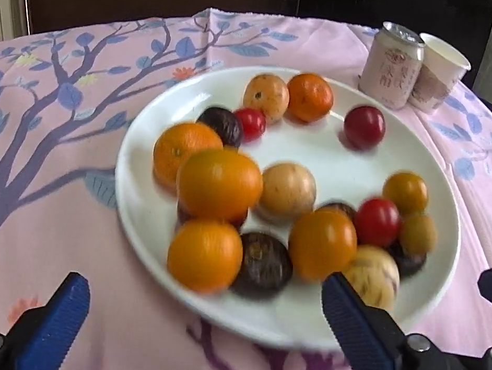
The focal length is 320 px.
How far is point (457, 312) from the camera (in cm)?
17.1
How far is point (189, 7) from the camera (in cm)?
91.2
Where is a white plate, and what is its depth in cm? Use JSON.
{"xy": [445, 265], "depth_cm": 16.4}
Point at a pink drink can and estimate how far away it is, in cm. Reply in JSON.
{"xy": [391, 73], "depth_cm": 29.4}
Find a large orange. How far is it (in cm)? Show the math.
Pixel: (219, 184)
Edge pixels: (177, 177), (262, 192)
Apparent size = √((262 − 177)² + (192 − 177)²) = 86 px
Physical size ≈ 4.2 cm
Depth = focal length × physical size ÷ apparent size = 320 × 4.2 ÷ 86 = 15.6 cm
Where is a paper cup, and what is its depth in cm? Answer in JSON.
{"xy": [438, 70], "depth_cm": 27.9}
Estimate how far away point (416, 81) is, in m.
0.313
